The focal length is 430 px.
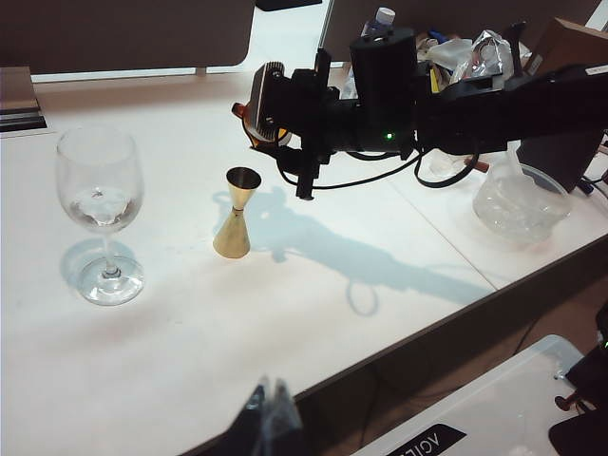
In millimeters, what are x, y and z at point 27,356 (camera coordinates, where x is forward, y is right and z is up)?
(447, -295, -132)

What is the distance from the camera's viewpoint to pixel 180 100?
0.85 meters

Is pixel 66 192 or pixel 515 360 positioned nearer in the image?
pixel 66 192

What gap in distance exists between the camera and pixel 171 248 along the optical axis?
590mm

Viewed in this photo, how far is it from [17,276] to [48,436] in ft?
0.66

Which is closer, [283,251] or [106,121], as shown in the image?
[283,251]

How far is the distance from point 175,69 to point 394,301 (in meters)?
0.68

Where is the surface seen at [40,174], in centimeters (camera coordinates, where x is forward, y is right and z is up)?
(62.9, -39.4, 8.0)

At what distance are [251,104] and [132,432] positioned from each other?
0.34 metres

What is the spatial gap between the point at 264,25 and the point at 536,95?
3.285 ft

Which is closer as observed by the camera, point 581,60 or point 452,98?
point 452,98

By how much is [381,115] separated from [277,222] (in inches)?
11.57

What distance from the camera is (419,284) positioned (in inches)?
25.66

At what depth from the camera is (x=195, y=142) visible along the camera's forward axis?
76.6cm

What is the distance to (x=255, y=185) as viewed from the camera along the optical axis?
53.9cm

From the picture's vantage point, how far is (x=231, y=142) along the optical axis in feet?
2.60

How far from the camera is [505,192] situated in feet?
2.55

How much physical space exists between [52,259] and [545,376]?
0.67m

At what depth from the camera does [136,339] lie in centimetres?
48.7

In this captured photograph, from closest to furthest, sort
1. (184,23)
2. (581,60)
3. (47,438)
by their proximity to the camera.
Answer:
(47,438) → (184,23) → (581,60)

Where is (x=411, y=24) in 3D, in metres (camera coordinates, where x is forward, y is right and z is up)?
(1.101, 0.253, 0.521)

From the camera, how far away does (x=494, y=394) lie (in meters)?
0.56

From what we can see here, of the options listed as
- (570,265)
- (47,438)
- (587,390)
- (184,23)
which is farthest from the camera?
(570,265)
